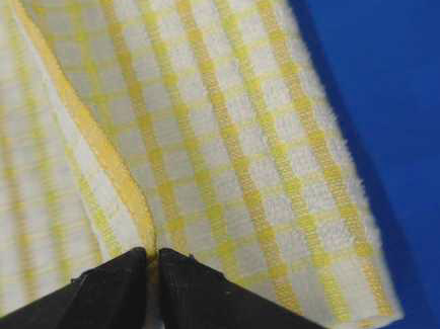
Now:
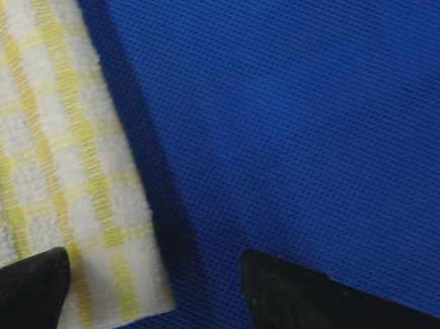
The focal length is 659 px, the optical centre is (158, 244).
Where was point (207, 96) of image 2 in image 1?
[387, 156]
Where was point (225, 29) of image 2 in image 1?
[404, 106]
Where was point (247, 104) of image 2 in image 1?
[420, 164]
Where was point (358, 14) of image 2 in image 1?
out of view
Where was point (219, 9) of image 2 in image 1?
[400, 90]
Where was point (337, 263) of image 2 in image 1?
out of view
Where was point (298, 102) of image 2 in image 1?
out of view
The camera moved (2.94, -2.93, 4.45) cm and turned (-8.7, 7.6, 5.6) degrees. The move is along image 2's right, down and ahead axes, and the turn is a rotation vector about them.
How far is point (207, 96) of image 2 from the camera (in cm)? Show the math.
Match in image 1: (387, 156)
Lens distortion: small
With the camera's turn undone = (387, 156) rotated by (8.7, -7.6, -5.6) degrees = (284, 38)
Parallax in x = 284 - 207 = 77 px
Pixels from centre = 284 - 158 = 126 px
Depth = (focal length · move right - pixels from centre · move ahead) / parallax = (659 · 2.94 - 126 · 4.45) / 77 = (1937.46 - 560.7) / 77 = 1376.76 / 77 = 17.9 cm
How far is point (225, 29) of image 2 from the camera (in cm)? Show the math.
Match in image 1: (404, 106)
Lens distortion: small
With the camera's turn undone = (404, 106) rotated by (8.7, -7.6, -5.6) degrees = (298, -15)
Parallax in x = 298 - 225 = 73 px
Pixels from centre = 298 - 158 = 140 px
Depth = (focal length · move right - pixels from centre · move ahead) / parallax = (659 · 2.94 - 140 · 4.45) / 73 = (1937.46 - 623) / 73 = 1314.46 / 73 = 18.0 cm
